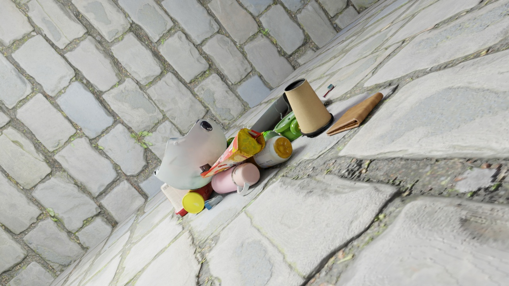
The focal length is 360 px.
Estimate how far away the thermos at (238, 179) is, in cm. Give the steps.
Edges: (213, 190), (259, 171)
True span across the line of sight ≈ 13.6 cm
Span in pixels = √((259 - 213)² + (190 - 171)²) = 50 px
Depth = focal length · true span / span in pixels = 360 · 13.6 / 50 = 97.9 cm
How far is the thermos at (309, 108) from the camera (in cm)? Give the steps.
Edges: (289, 84), (322, 132)
True span across the line of sight ≈ 14.7 cm
Span in pixels = √((322 - 289)² + (132 - 84)²) = 58 px
Depth = focal length · true span / span in pixels = 360 · 14.7 / 58 = 91.2 cm
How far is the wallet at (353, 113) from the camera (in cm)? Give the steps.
Edges: (336, 133), (378, 92)
True span across the line of sight ≈ 13.1 cm
Span in pixels = √((378 - 336)² + (133 - 92)²) = 59 px
Depth = focal length · true span / span in pixels = 360 · 13.1 / 59 = 79.9 cm
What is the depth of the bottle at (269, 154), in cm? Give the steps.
Edges: (258, 167), (287, 139)
True span across the line of sight ≈ 10.8 cm
Span in pixels = √((287 - 258)² + (167 - 139)²) = 40 px
Depth = focal length · true span / span in pixels = 360 · 10.8 / 40 = 97.2 cm
